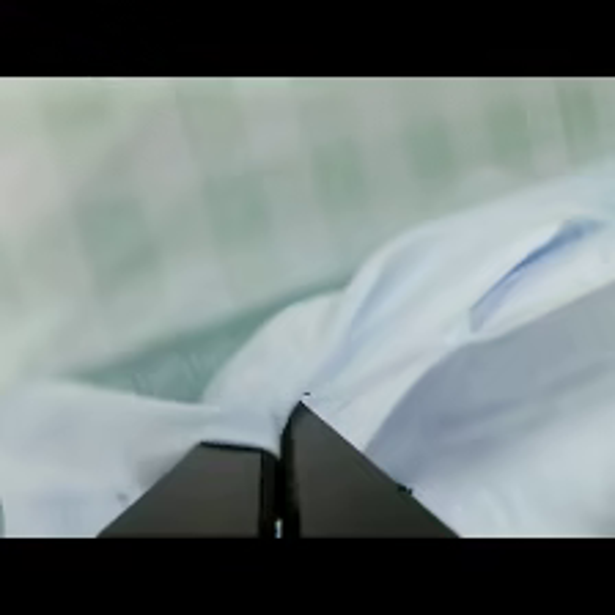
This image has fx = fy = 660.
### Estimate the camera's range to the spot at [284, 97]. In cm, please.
41.9cm

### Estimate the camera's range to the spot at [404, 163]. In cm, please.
45.9cm

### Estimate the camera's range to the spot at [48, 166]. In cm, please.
35.8cm

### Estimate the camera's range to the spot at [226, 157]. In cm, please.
40.3cm

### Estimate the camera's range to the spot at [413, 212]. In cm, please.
46.2cm

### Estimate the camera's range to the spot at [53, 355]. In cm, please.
35.9cm

